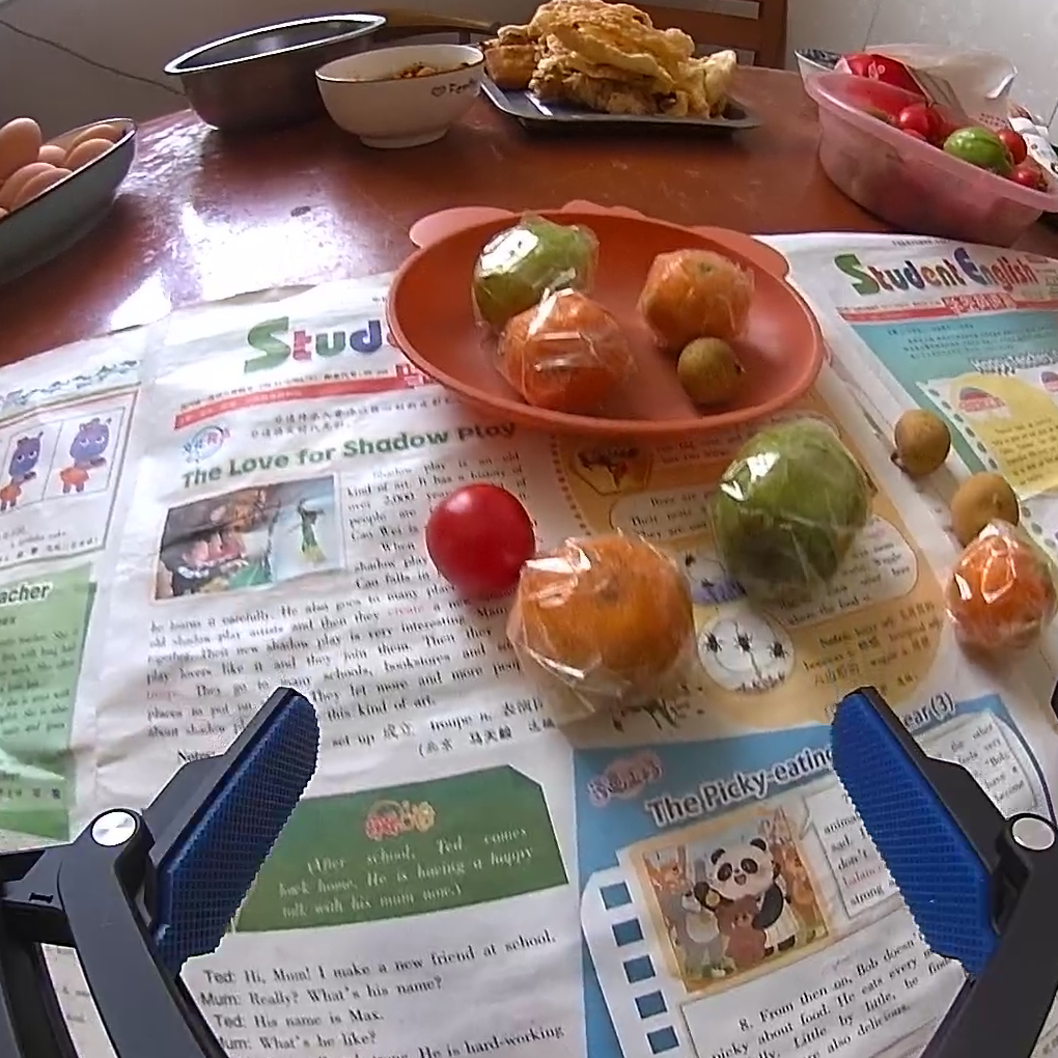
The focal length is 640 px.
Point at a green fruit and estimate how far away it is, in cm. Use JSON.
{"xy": [792, 501], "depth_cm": 15.5}
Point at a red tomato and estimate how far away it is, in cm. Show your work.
Position in the image: (481, 538)
Edges: (444, 576), (519, 502)
Size in pixels = sqrt((519 - 444)**2 + (576 - 502)**2) = 105 px
True size ~ 2.7 cm
Depth = focal length * true size / size in pixels = 640 * 2.7 / 105 = 16.5 cm
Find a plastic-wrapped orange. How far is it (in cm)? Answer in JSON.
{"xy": [695, 295], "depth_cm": 21.0}
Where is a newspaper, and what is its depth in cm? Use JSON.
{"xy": [476, 978], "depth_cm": 11.4}
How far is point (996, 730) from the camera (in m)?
0.155
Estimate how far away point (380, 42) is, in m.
0.894
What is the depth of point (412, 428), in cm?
20.5
